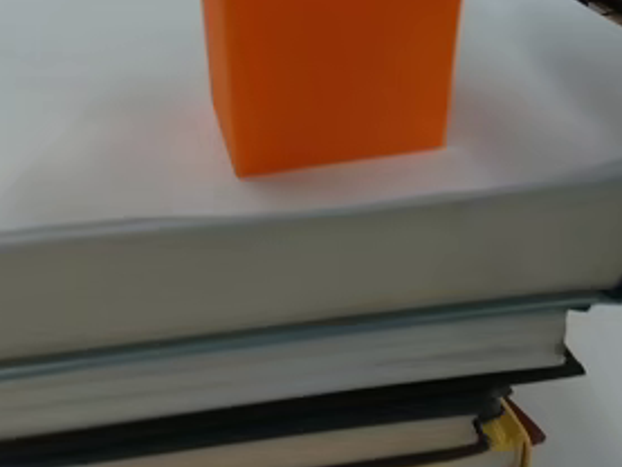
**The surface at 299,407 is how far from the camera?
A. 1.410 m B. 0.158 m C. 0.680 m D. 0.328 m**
B.

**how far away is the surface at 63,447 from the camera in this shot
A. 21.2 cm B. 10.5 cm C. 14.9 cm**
C.

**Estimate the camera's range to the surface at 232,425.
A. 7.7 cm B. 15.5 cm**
B.

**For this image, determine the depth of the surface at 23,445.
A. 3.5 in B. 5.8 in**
B.

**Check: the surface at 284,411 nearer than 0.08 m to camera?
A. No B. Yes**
A.

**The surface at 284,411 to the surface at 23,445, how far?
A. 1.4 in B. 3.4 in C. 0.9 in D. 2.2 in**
D.

